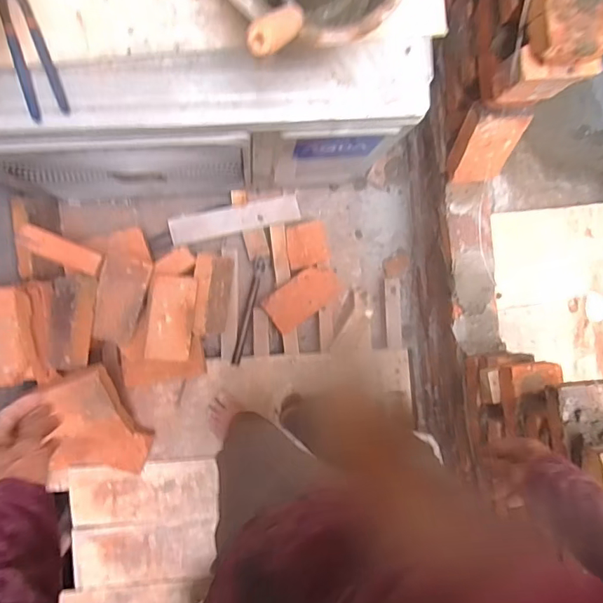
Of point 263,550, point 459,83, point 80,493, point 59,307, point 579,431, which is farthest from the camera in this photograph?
point 80,493

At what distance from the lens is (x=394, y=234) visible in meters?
1.284

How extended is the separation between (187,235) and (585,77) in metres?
0.888

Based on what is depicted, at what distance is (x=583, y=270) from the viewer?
1164mm

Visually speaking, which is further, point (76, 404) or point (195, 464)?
point (195, 464)

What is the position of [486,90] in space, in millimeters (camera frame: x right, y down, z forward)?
(316, -360, 816)

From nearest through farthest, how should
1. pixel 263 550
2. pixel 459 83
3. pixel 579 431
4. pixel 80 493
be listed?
pixel 263 550, pixel 579 431, pixel 459 83, pixel 80 493

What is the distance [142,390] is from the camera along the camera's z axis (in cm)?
114.8

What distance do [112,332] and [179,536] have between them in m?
0.543

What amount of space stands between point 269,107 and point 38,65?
0.333 meters

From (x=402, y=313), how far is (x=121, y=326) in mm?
712

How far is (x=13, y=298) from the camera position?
942 mm

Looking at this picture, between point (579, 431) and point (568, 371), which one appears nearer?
point (579, 431)

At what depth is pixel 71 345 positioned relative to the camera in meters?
0.976

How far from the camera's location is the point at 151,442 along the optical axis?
1.132 m

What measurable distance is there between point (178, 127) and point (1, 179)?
431 mm

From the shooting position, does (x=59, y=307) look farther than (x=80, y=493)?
No

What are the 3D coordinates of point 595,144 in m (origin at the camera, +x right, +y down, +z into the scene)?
(0.723, -0.387, 1.177)

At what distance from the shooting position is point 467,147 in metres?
0.899

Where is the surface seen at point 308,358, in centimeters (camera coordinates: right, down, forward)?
(1.7, 14.8, 123.8)

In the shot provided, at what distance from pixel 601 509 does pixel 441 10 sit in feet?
2.277

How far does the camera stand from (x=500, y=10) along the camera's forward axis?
75.4 centimetres

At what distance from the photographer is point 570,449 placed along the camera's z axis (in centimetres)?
69.0
